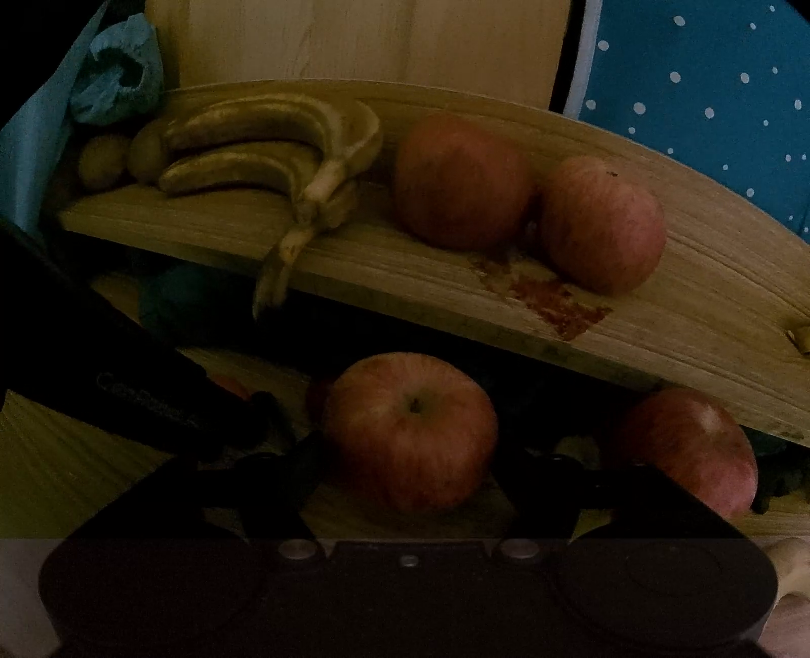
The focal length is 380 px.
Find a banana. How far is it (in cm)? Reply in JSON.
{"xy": [341, 126], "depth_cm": 15.2}
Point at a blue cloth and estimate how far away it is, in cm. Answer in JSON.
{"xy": [133, 92], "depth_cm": 17.0}
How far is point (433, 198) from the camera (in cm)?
15.2
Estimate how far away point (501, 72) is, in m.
0.168
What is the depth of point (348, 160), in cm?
14.9
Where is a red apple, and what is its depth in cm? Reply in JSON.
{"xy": [411, 428], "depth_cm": 11.0}
